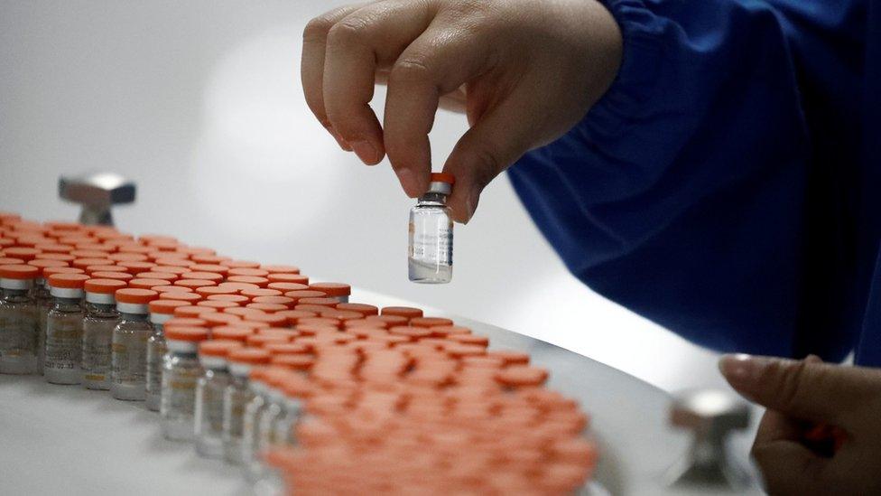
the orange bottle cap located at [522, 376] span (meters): 0.016
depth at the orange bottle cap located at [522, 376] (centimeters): 47.3
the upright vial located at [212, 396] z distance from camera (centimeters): 47.5
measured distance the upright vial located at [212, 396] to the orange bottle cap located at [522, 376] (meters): 0.094
